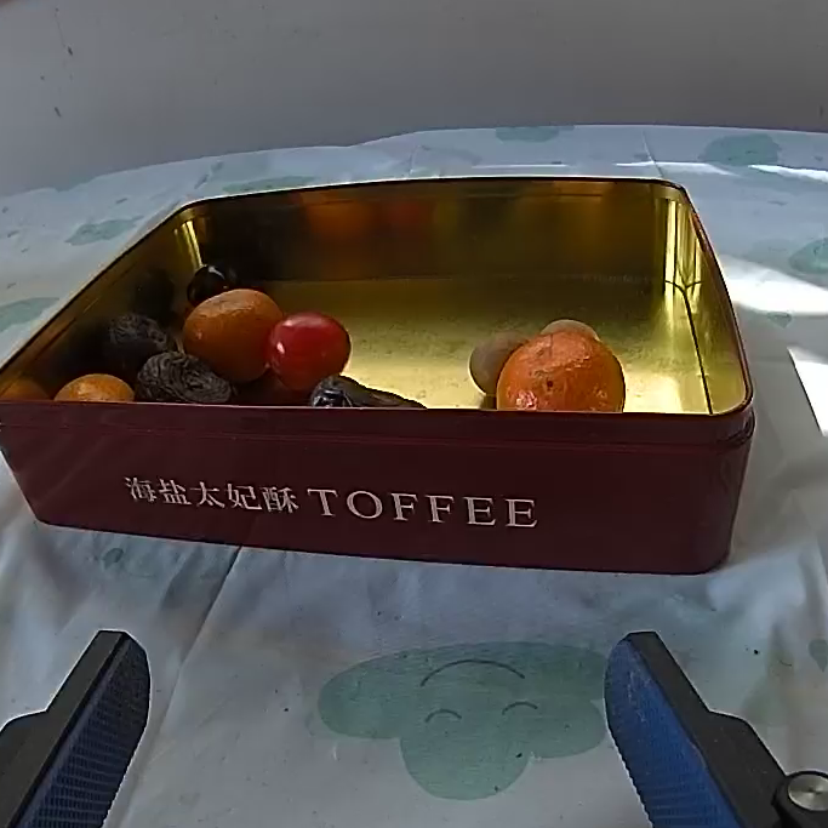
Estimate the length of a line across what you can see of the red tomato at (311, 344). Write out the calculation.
Real span ≈ 3.0 cm
Endpoints: (271, 369), (342, 326)
Apparent span = √((342 − 271)² + (369 − 326)²) = 83 px
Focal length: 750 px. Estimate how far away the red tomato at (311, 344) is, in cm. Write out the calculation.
Depth = focal length × real span / apparent span = 750 × 3.0 / 83 = 27.1 cm
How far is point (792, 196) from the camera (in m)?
0.386
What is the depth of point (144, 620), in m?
0.203
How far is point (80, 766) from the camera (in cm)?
8.6
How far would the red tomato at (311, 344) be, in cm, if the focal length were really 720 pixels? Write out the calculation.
Depth = focal length × real span / apparent span = 720 × 3.0 / 83 = 26.0 cm
